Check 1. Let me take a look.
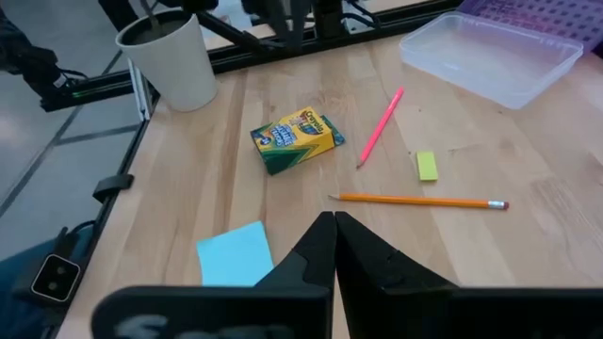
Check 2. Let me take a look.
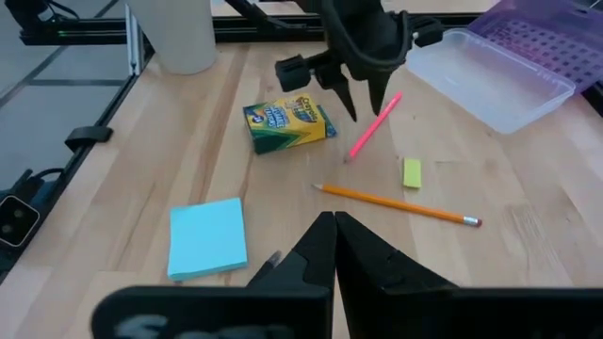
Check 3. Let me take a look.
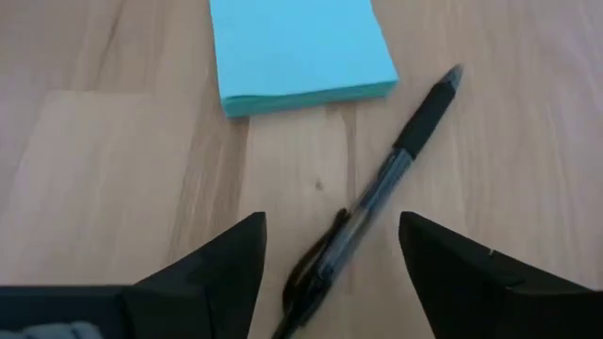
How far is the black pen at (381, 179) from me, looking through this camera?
~12.6cm
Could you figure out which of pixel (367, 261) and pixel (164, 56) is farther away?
Pixel (164, 56)
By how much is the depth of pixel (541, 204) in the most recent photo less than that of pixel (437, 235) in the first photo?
18.5cm
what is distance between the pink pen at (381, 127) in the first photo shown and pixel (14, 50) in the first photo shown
~67.6cm
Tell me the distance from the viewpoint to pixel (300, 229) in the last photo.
~12.2cm
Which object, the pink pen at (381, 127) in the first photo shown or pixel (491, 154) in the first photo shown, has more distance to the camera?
The pink pen at (381, 127) in the first photo shown
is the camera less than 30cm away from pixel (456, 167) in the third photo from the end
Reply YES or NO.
NO
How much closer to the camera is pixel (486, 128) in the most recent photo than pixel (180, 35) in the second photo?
33.7cm
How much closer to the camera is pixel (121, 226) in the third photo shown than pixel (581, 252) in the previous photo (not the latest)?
18.4cm
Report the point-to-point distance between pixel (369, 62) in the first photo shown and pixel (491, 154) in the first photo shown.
~27.0cm
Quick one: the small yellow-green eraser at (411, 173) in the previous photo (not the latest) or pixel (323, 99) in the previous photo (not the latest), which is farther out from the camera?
Pixel (323, 99) in the previous photo (not the latest)
